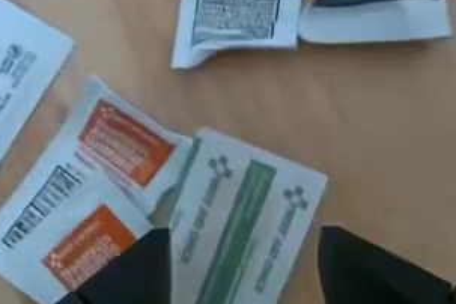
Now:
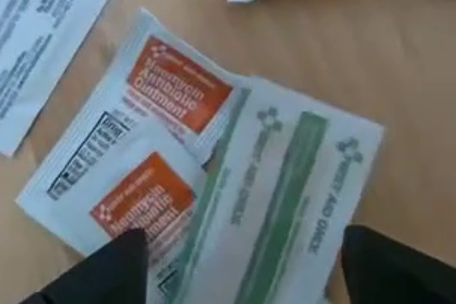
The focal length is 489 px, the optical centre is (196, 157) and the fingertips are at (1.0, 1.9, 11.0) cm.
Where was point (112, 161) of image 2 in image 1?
[64, 212]
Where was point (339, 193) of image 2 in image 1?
[284, 237]
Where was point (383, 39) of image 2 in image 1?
[313, 100]
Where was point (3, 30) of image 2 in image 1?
out of view
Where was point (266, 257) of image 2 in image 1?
[212, 297]
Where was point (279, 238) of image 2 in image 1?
[225, 279]
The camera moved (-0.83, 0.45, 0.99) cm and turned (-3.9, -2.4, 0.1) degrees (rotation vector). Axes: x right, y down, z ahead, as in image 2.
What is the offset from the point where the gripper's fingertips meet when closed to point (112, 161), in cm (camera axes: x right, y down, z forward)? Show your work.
Match in image 1: (64, 212)
Lens distortion: small
Corrected for the turn = (64, 212) rotated by (3.9, 2.4, -0.1) degrees = (86, 178)
Disparity in x = 86 − 112 = -26 px
Pixels from centre = 86 − 196 = -110 px
Depth = (focal length × move right − pixels from centre × move ahead) / disparity = (489 × (-0.83) − (-110) × 0.99) / (-26) = (-405.87 − (-108.9)) / (-26) = -296.97 / (-26) = 11.4 cm
Right of the camera = (x − centre x) × depth / focal length = (112 − 196) × 11.4 / 489 = -2.0 cm
Down from the camera = (y − centre y) × depth / focal length = (161 − 157) × 11.4 / 489 = 0.1 cm
Offset = (right, down, depth) − fingertips = (-2.0, 0.1, 11.4) − (1.0, 1.9, 11.0) = (-3.0, -1.8, 0.4) cm
Between the fingers? maybe
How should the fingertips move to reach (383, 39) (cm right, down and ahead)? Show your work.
Match in image 1: (313, 100)
Lens distortion: small
Corrected for the turn = (313, 100) rotated by (3.9, 2.4, -0.1) degrees = (336, 65)
Disparity in x = 336 − 383 = -47 px
Pixels from centre = 336 − 196 = 140 px
Depth = (focal length × move right − pixels from centre × move ahead) / disparity = (489 × (-0.83) − 140 × 0.99) / (-47) = (-405.87 − 138.6) / (-47) = -544.47 / (-47) = 11.6 cm
Right of the camera = (x − centre x) × depth / focal length = (383 − 196) × 11.6 / 489 = 4.4 cm
Down from the camera = (y − centre y) × depth / focal length = (39 − 157) × 11.6 / 489 = -2.8 cm
Offset = (right, down, depth) − fingertips = (4.4, -2.8, 11.6) − (1.0, 1.9, 11.0) = (3.4, -4.7, 0.6) cm
Between the fingers? no
